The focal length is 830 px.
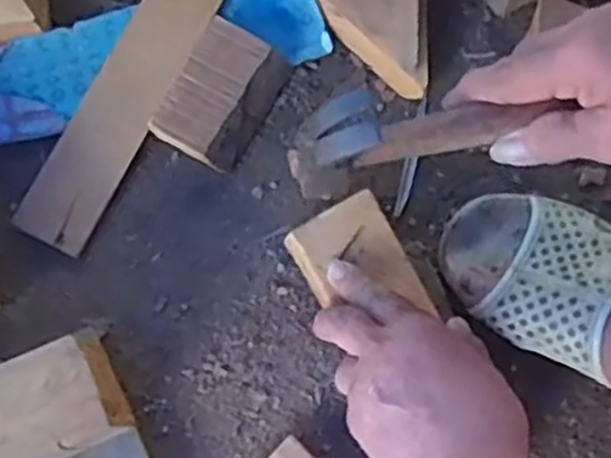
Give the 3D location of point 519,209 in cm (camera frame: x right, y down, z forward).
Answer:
(13.6, -1.2, 52.2)

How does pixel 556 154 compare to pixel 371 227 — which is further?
pixel 371 227

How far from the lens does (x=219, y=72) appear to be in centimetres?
52.1

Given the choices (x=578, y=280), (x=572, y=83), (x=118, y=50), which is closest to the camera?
(x=572, y=83)

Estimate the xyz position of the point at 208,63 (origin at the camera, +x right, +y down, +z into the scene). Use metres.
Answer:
(-0.062, -0.105, 0.522)

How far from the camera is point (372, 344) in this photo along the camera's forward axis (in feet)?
1.336

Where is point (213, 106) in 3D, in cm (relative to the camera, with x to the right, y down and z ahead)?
(-5.8, -7.7, 51.7)

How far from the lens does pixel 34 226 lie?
51.9cm

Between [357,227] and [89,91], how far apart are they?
193 mm

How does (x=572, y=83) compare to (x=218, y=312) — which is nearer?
(x=572, y=83)

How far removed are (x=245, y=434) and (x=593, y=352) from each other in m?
0.210

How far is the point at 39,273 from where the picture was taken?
525 mm

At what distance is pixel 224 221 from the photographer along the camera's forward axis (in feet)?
1.743

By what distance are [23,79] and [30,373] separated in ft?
0.688

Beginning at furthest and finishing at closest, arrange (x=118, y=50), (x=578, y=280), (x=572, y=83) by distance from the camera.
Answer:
1. (x=118, y=50)
2. (x=578, y=280)
3. (x=572, y=83)

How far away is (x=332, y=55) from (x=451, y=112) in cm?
17.5

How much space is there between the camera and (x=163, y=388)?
51.2cm

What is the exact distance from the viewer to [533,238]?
50.3 cm

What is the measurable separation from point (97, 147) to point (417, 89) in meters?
0.208

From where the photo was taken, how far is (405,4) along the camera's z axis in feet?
1.712

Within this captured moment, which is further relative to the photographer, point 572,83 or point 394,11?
point 394,11

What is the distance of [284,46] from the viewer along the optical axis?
0.548m

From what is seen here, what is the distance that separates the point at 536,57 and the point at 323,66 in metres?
0.205
